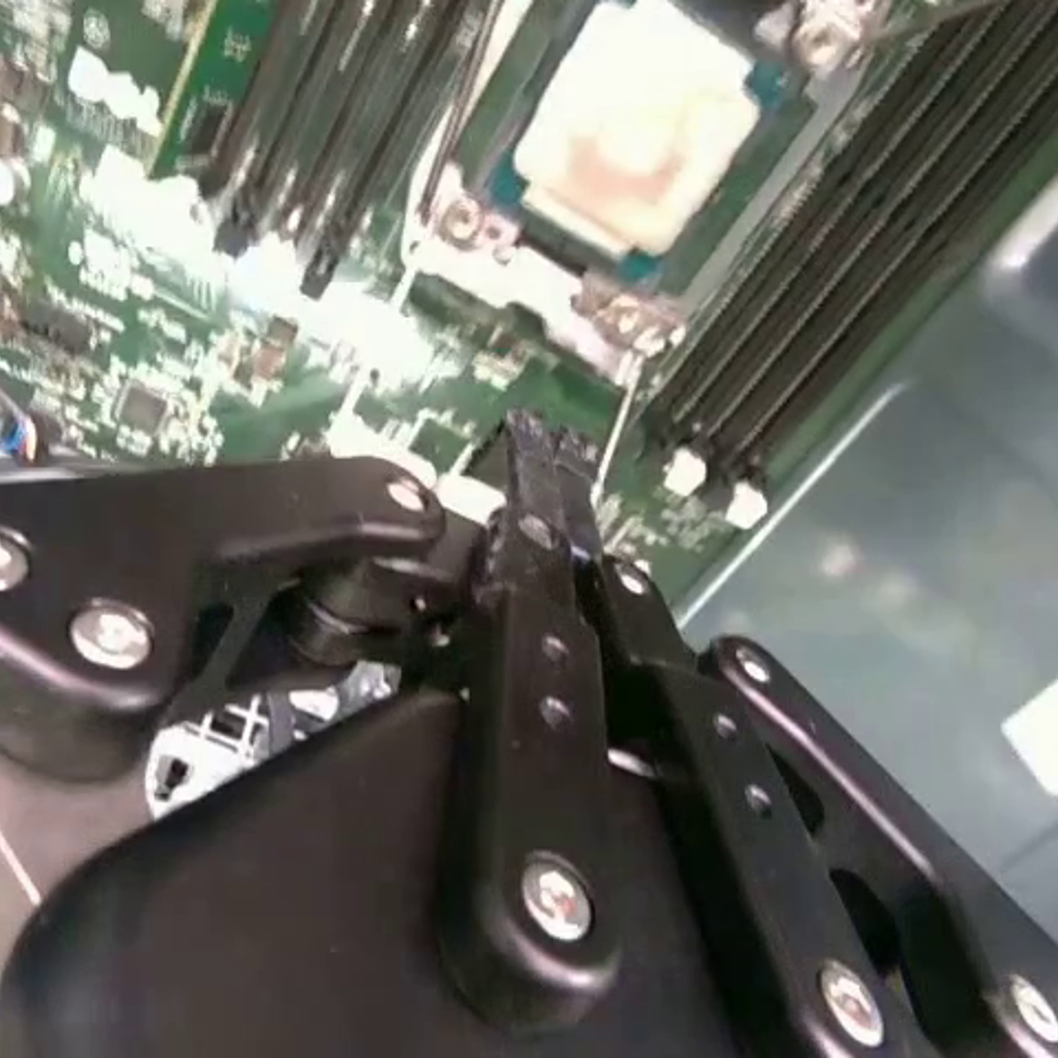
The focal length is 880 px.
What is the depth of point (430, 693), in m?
0.087
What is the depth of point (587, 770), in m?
0.077
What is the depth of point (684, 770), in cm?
8.8
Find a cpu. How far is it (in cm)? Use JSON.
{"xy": [640, 109], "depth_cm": 18.6}
